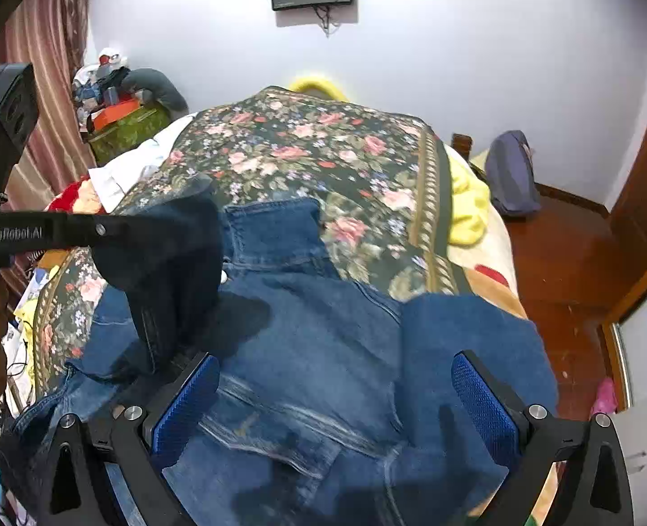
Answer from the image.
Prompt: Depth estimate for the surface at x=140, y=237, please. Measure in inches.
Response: Approx. 6.0in.

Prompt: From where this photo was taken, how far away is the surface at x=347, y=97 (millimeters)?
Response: Approx. 1299mm.

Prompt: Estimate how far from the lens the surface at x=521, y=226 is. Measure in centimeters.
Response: Approx. 116.2cm.

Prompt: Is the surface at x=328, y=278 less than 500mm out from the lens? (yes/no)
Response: Yes.

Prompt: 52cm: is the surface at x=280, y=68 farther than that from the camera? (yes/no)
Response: Yes.

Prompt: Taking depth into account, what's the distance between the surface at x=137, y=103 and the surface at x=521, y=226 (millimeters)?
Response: Approx. 2303mm.

